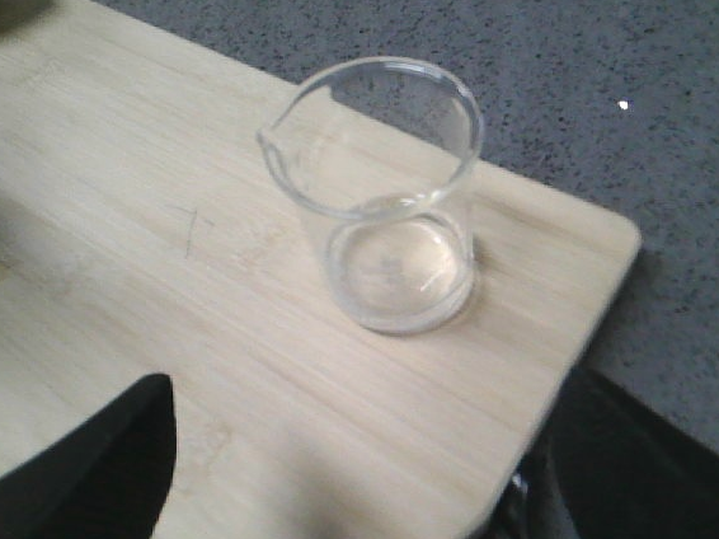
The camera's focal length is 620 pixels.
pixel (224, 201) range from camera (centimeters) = 21.7
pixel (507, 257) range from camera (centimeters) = 18.7
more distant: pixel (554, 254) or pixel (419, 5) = pixel (419, 5)
